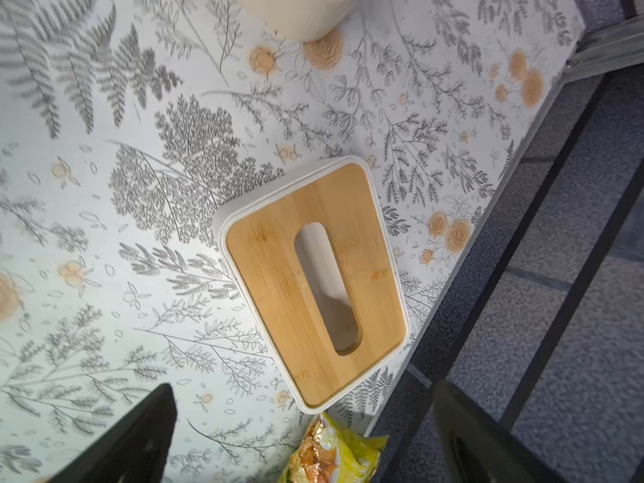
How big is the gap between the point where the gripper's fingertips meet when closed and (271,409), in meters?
0.23

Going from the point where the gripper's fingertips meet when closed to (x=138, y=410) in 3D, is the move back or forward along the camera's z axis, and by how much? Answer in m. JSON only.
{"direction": "back", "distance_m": 0.019}

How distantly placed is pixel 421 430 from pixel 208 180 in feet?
1.30

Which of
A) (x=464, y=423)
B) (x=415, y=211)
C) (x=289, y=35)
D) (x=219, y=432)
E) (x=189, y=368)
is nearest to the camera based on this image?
(x=464, y=423)

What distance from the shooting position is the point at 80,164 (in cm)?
17.2

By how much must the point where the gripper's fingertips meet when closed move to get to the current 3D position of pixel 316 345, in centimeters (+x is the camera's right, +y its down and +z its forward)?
(0.2, 2.9, 12.8)

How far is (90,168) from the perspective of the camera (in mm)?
174

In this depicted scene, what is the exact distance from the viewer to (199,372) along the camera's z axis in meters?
0.24

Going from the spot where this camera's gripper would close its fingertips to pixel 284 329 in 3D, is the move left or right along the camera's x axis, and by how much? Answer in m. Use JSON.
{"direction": "left", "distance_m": 0.023}

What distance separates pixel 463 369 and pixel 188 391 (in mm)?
337

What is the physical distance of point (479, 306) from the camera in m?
0.40

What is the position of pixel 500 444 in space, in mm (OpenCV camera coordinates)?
(45, 48, 73)

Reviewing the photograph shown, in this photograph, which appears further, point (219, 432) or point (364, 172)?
point (219, 432)

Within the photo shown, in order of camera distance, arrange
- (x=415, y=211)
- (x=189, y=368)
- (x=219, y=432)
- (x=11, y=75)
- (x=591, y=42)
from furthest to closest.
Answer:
(x=591, y=42) → (x=415, y=211) → (x=219, y=432) → (x=189, y=368) → (x=11, y=75)

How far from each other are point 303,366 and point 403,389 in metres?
0.27

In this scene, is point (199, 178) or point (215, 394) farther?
point (215, 394)

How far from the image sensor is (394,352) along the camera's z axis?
261mm

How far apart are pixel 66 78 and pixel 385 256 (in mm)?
254

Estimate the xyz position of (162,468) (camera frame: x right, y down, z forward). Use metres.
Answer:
(-0.053, 0.070, 0.085)

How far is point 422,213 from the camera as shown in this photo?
1.054 feet

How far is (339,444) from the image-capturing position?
28.4 cm

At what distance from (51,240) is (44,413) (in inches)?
4.92

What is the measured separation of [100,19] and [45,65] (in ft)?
0.14

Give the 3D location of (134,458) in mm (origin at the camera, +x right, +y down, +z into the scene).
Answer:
(-54, 57, 73)

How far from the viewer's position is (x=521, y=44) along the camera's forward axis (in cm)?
33.6

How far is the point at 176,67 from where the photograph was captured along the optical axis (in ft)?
0.61

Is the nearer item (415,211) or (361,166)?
(361,166)
